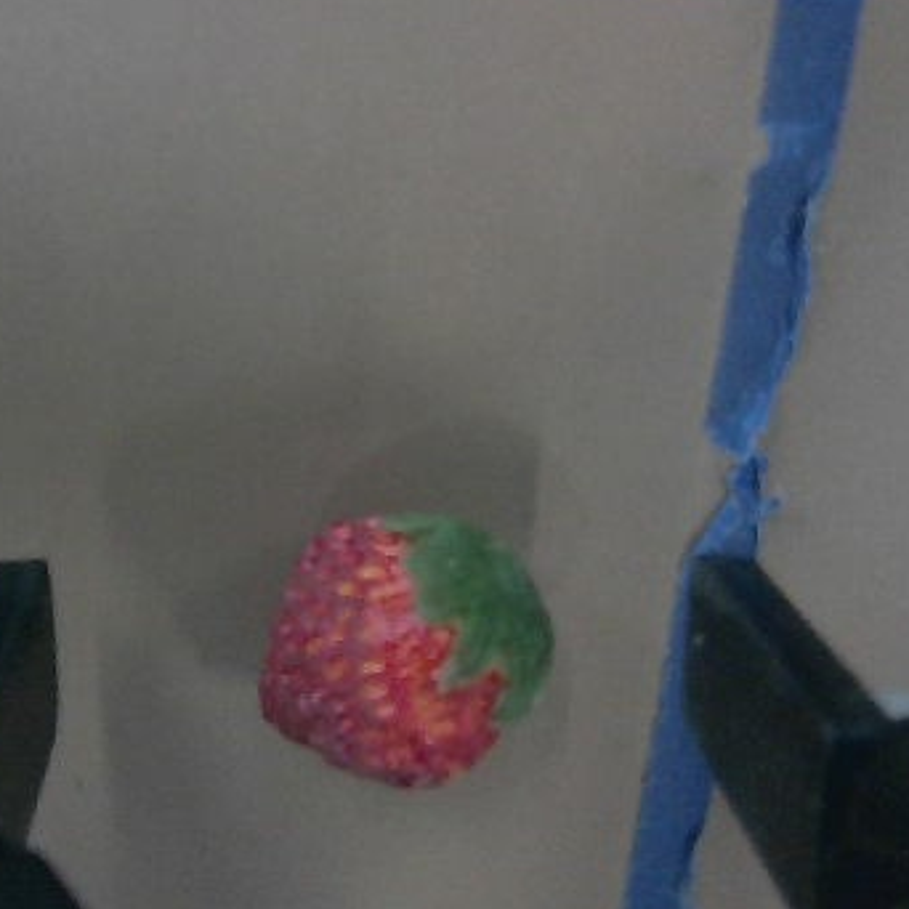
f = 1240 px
Can I get the width of the strawberry? [cm] No need to be exact. 3 cm
